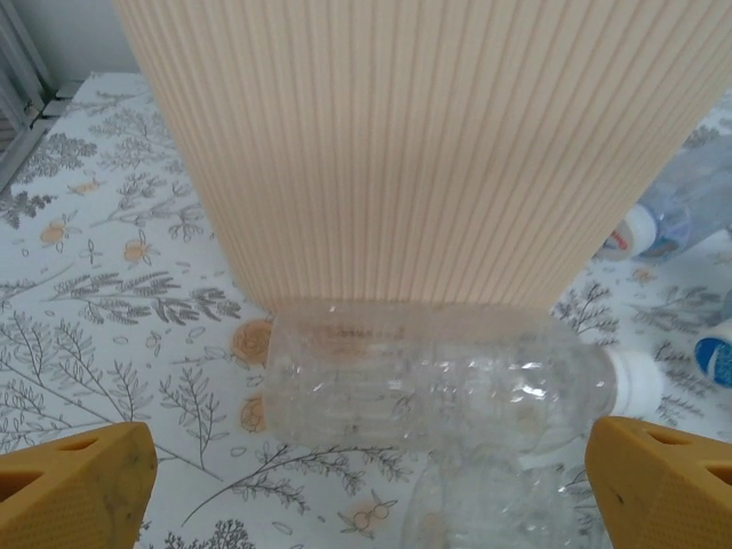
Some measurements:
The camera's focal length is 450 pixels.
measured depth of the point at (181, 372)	22.9 cm
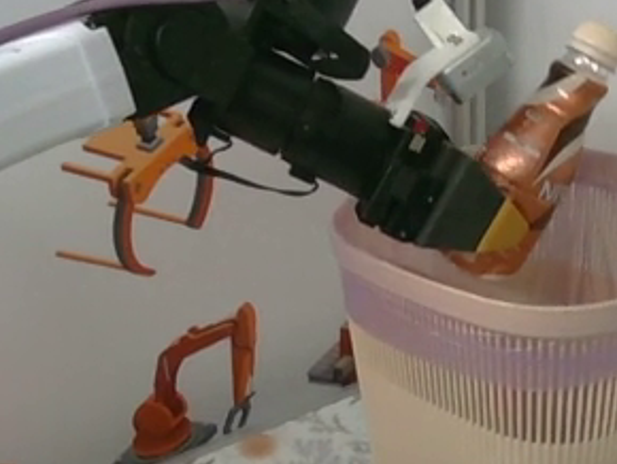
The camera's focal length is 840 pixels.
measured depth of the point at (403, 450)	60.6 cm
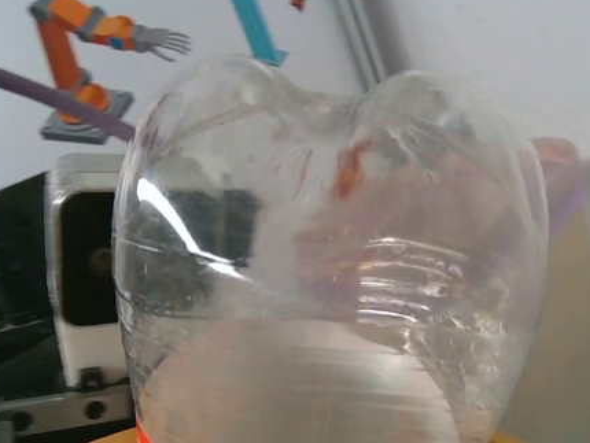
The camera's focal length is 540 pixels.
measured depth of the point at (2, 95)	66.1 cm
